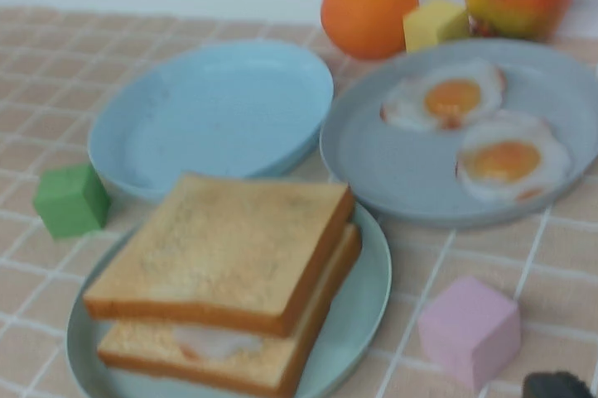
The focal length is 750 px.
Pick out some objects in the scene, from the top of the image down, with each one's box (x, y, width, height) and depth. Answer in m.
- light blue plate: [89, 41, 245, 160]; 0.579 m
- fried egg: [380, 58, 126, 73]; 0.525 m
- fried egg: [456, 110, 116, 94]; 0.471 m
- green block: [32, 164, 78, 75]; 0.495 m
- toast sandwich: [83, 175, 271, 163]; 0.399 m
- purple block: [417, 276, 103, 115]; 0.351 m
- fried egg: [173, 326, 90, 34]; 0.395 m

